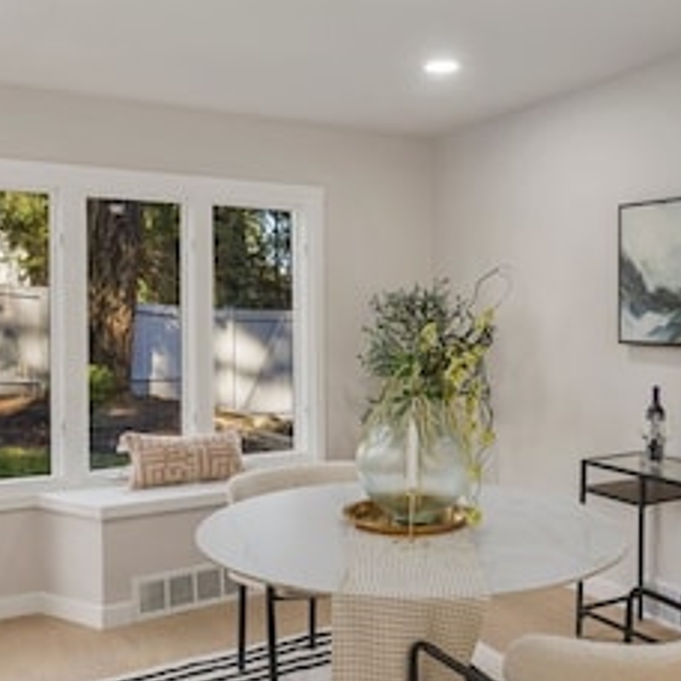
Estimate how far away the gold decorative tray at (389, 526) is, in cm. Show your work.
Opposite edges: (344, 514), (471, 524)
Real size: about 35.3 cm
Apparent size = sqrt((471 - 344)^2 + (524 - 514)^2) = 127 px
Focal length: about 860 px
Distance from the camera = focal length * real size / apparent size = 860 * 35.3 / 127 = 239.0 cm
